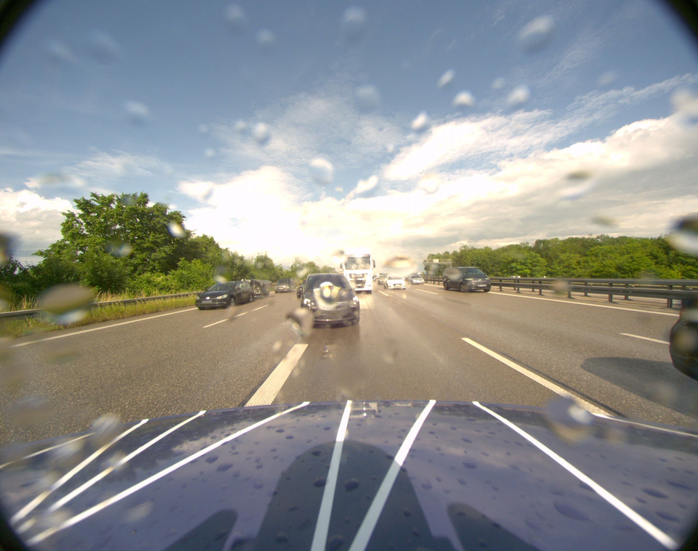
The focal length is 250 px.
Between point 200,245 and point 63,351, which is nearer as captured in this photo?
point 63,351

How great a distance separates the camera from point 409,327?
7496mm

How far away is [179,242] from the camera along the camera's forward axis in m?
23.7

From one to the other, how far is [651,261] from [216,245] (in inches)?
2900

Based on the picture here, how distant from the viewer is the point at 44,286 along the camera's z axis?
1190 cm

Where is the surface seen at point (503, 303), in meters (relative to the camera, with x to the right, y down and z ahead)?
(7.62, 1.27, 12.22)

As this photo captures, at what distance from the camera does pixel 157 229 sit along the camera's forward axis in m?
23.0

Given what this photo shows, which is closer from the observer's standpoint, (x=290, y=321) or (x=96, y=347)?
(x=96, y=347)

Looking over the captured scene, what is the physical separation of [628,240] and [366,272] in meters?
70.8

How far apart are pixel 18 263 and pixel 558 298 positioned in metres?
29.3

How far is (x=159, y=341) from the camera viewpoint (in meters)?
6.91

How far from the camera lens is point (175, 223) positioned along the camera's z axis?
75.3ft

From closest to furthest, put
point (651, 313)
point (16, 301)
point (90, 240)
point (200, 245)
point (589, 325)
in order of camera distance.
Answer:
point (651, 313) < point (589, 325) < point (16, 301) < point (90, 240) < point (200, 245)

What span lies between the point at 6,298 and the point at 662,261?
3118 inches

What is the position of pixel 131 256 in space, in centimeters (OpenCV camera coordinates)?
(-2107, -206, 2357)

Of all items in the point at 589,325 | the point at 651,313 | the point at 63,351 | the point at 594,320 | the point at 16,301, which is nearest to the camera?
the point at 651,313

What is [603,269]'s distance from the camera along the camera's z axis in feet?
158

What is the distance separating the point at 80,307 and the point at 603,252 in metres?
82.3

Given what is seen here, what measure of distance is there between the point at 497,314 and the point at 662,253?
215 feet

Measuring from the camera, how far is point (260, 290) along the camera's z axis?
57.2ft

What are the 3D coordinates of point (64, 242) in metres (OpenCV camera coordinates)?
(-22.78, -2.86, 19.55)

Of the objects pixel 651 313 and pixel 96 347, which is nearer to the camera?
pixel 651 313

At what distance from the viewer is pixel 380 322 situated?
8543 millimetres
